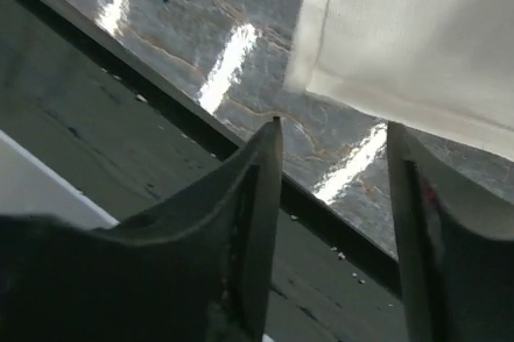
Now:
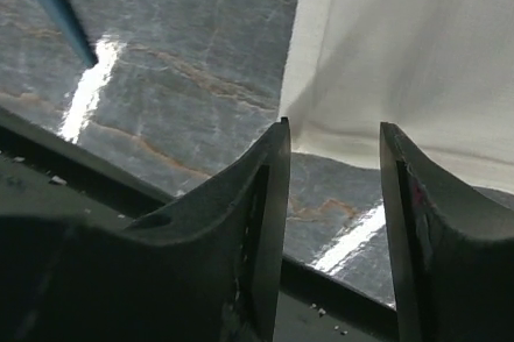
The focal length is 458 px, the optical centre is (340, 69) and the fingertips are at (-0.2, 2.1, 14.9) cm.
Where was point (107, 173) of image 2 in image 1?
[175, 97]
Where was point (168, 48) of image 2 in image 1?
out of view
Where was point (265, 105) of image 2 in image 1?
[289, 47]
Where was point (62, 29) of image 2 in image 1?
out of view
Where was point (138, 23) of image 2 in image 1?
out of view
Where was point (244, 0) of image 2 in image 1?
out of view
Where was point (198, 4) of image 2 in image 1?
out of view
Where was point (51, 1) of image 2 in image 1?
out of view
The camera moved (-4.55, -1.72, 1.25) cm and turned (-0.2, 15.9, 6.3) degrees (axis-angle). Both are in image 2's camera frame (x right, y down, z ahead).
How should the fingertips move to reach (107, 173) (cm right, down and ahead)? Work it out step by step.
Match in image 1: (175, 97)
Lens distortion: small
Corrected for the turn = (175, 97) rotated by (0.2, -15.9, -6.3) degrees = (16, 128)
Parallax in x = 16 - 107 = -91 px
Pixels from centre = 16 - 340 = -324 px
Depth = (focal length · move right - pixels from centre · move ahead) / parallax = (458 · (-4.55) - (-324) · 1.25) / (-91) = (-2083.9 - (-405)) / (-91) = -1678.9 / (-91) = 18.4 cm
Right of the camera = (x - centre x) · depth / focal length = (107 - 340) · 18.4 / 458 = -9.4 cm
Down from the camera = (y - centre y) · depth / focal length = (173 - 69) · 18.4 / 458 = 4.2 cm
Offset = (right, down, depth) - fingertips = (-9.4, 4.2, 18.4) - (-0.2, 2.1, 14.9) = (-9.2, 2.1, 3.5) cm
Between the fingers? no
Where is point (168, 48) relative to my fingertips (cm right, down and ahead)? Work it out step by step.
Match in image 1: out of view, so can't triangulate
Depth by eye ≈ 15.5 cm
Right of the camera = (x - centre x) · depth / focal length = (168 - 340) · 15.5 / 458 = -5.8 cm
Down from the camera = (y - centre y) · depth / focal length = (48 - 69) · 15.5 / 458 = -0.7 cm
Offset = (right, down, depth) - fingertips = (-5.8, -0.7, 15.5) - (-0.2, 2.1, 14.9) = (-5.6, -2.8, 0.6) cm
Between the fingers? no
